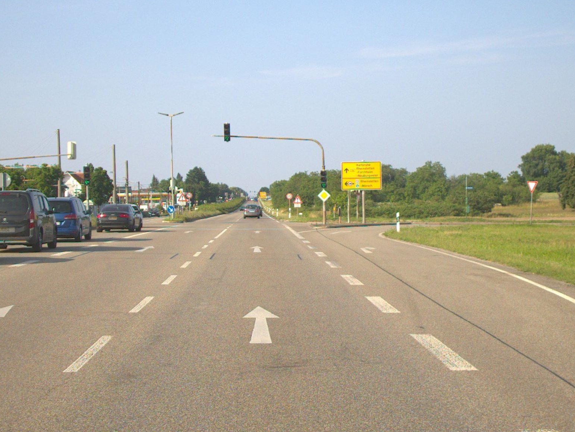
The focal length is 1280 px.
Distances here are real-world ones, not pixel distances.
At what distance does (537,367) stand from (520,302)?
7514mm

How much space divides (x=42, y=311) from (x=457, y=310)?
563cm

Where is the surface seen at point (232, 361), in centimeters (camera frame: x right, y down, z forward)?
(-52, 135, 1203)

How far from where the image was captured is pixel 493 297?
20.0 meters

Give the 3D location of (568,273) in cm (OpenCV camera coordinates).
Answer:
(568, 115, 2603)

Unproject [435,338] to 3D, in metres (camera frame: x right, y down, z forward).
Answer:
(1.62, 1.32, 14.04)

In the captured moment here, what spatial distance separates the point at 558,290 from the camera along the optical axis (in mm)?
21683

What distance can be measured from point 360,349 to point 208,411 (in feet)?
12.9

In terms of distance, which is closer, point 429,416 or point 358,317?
point 429,416

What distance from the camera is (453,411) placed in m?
9.42

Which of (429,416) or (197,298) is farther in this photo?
(197,298)

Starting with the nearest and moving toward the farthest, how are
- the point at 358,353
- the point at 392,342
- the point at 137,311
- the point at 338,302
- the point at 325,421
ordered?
1. the point at 325,421
2. the point at 358,353
3. the point at 392,342
4. the point at 137,311
5. the point at 338,302

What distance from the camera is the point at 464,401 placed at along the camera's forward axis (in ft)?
31.8

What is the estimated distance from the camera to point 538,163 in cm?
7943

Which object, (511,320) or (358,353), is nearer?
(358,353)

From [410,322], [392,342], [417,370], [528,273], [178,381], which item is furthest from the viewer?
[528,273]

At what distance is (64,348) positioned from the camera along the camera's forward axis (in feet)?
42.2

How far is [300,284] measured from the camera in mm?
22867

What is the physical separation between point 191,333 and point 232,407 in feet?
16.6

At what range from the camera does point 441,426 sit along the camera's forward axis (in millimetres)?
8667

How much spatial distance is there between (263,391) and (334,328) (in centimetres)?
517

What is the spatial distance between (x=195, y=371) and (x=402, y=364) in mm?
1938

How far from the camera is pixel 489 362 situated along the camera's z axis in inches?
472
